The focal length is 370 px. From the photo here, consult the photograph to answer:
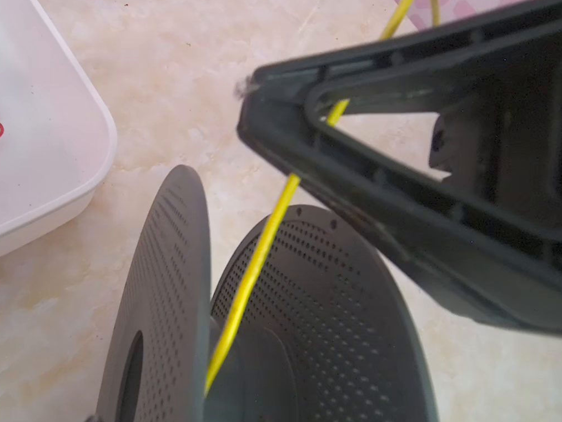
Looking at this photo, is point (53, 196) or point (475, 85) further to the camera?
point (53, 196)

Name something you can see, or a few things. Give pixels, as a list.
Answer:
- yellow cable (254, 265)

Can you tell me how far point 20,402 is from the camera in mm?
201

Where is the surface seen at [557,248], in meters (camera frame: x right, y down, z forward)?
(0.048, 0.007, 0.085)

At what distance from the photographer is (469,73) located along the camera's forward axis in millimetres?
101

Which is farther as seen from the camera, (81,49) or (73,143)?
(81,49)

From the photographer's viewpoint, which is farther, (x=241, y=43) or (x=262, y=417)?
(x=241, y=43)

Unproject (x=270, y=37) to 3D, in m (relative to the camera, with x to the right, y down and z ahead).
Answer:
(-0.019, -0.203, 0.489)

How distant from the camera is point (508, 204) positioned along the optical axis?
0.326 feet

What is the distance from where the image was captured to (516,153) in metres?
0.101

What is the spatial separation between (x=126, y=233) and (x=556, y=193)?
0.863 ft

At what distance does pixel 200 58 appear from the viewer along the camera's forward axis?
0.412m

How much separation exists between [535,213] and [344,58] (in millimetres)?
49

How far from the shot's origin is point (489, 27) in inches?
3.70

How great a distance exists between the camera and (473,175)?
10.9cm

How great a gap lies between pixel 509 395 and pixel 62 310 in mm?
425

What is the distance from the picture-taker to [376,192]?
0.087 m

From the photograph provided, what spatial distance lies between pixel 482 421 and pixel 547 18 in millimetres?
392
